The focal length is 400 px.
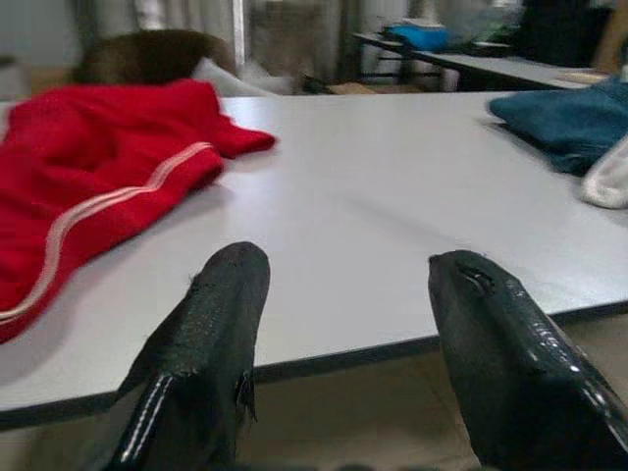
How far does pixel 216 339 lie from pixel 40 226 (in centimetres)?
27.1

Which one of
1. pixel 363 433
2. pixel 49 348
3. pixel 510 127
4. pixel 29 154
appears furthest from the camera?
pixel 363 433

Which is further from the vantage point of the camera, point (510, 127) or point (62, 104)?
point (510, 127)

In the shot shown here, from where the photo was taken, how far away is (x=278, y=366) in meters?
0.22

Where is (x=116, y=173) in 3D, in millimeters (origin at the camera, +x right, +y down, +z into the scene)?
(-183, -55, 361)

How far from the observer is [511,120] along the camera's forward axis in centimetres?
61.5

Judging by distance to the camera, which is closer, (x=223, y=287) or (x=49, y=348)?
(x=223, y=287)

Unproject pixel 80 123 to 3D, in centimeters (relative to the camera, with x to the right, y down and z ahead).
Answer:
(-22.6, -10.6, 38.0)

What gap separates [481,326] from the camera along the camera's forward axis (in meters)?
0.07

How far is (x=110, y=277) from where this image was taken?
265 millimetres

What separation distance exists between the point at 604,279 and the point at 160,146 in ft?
1.31

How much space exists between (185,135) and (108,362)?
27.7 cm

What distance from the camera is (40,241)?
256 millimetres

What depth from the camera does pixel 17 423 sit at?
0.618ft

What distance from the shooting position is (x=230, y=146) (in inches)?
19.34

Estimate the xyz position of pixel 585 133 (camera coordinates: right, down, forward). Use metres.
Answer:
(0.329, -0.123, 0.491)

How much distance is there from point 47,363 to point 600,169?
0.51 m

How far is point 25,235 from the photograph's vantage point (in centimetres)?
25.9

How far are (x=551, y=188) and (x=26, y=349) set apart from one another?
0.48m

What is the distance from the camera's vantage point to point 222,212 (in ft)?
1.18

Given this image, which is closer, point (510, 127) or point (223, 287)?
point (223, 287)

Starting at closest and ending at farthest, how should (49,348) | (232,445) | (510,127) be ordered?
(232,445), (49,348), (510,127)

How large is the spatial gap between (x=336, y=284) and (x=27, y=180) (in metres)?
0.23
